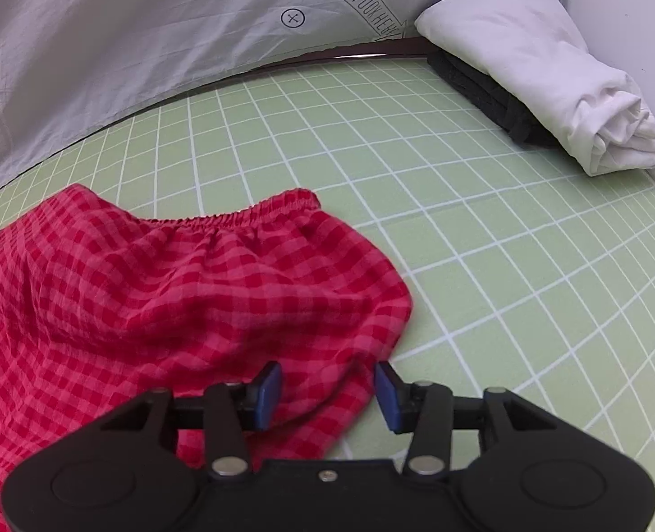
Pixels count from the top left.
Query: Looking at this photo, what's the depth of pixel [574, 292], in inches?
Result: Seen from the camera, pixel [574, 292] lies at a depth of 7.7 inches.
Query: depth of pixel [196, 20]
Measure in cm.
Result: Pixel [196, 20] appears at a camera distance of 31.6 centimeters.
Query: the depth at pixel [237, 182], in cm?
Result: Relative to the camera, pixel [237, 182] sits at a depth of 26.0 centimeters.
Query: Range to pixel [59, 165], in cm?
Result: The distance between the lens and pixel [59, 165] is 31.1 centimeters.
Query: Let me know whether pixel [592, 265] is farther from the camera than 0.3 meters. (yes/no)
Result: No
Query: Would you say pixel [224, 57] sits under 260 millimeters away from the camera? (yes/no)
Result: No
